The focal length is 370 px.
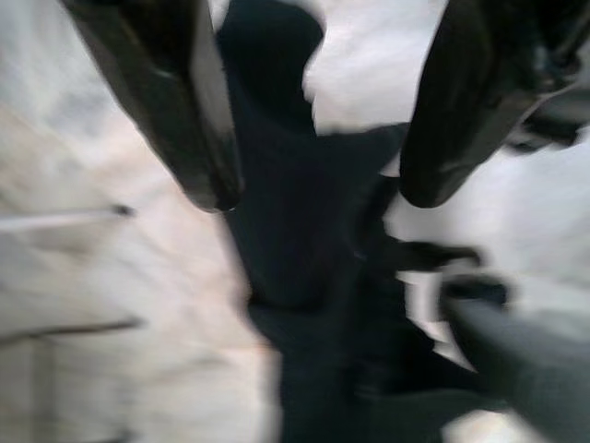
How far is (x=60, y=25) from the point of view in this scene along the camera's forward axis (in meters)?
0.86

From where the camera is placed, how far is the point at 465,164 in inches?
2.99

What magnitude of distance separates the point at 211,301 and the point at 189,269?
0.10m

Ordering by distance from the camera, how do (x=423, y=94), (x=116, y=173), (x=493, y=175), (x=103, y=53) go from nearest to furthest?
(x=103, y=53)
(x=423, y=94)
(x=493, y=175)
(x=116, y=173)

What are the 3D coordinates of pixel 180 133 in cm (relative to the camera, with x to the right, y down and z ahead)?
(-2.0, -1.6, 6.2)

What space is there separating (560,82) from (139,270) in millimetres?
983

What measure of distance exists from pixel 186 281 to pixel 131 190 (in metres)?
0.26

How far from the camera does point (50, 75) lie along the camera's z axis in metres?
0.88

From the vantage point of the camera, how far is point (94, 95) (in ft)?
2.86

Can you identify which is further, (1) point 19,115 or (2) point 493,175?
(1) point 19,115

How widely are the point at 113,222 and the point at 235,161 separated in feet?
3.10

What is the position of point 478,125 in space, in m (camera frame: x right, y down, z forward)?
(0.034, -0.019, 0.067)

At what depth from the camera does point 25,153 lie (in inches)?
36.72

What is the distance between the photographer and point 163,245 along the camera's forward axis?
0.91 metres

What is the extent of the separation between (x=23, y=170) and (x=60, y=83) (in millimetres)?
249

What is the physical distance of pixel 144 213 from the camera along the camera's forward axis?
0.90 m

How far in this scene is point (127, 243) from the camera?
922 millimetres

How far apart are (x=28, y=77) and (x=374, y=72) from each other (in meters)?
0.84

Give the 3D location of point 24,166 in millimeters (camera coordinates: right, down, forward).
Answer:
(-702, -161, 940)

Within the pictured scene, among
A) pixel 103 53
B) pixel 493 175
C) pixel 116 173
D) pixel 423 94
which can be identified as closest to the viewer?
pixel 103 53

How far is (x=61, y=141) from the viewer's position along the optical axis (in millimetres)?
907

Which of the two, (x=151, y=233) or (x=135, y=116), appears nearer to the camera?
(x=135, y=116)

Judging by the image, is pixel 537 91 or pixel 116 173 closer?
pixel 537 91
